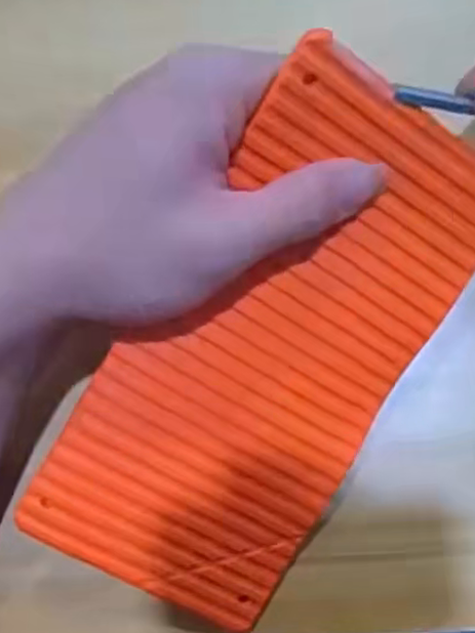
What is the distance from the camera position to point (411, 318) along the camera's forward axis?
0.824 feet

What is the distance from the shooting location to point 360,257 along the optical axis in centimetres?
24.5

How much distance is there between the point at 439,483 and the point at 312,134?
144 mm

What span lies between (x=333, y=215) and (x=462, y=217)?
0.167ft

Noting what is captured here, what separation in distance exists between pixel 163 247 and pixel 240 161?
0.137 feet

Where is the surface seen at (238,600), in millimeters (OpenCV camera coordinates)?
(0, 109, 250)

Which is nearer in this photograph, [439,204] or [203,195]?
[203,195]

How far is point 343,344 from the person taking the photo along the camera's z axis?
0.820 feet

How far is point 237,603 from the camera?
0.250 metres

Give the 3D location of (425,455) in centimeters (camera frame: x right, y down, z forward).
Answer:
(7.6, 5.6, 26.8)

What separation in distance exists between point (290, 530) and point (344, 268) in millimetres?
100

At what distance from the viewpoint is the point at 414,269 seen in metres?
0.248

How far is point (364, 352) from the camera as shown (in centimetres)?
25.2

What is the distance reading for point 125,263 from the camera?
0.685 feet

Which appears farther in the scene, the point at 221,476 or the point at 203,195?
the point at 221,476

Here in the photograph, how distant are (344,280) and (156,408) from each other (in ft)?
0.268

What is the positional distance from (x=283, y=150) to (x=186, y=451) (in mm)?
110

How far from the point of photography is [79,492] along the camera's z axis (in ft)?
0.789

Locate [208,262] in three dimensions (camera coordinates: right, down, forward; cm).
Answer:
(-0.9, -1.6, 21.5)

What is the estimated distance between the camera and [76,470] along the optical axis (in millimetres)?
240

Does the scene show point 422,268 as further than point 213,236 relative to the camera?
Yes
